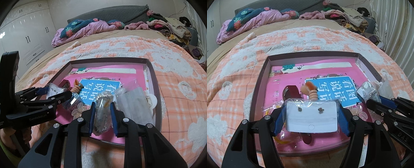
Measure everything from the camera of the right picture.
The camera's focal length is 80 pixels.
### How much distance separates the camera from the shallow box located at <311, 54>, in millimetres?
232 mm.

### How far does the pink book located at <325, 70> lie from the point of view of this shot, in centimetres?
22.6 cm.

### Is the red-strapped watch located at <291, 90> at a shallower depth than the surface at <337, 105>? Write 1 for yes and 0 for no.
0

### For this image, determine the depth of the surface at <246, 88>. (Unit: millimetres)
171 mm.

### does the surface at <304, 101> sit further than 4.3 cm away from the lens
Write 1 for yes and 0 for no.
1

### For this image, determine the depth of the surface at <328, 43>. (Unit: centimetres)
36.8 cm.

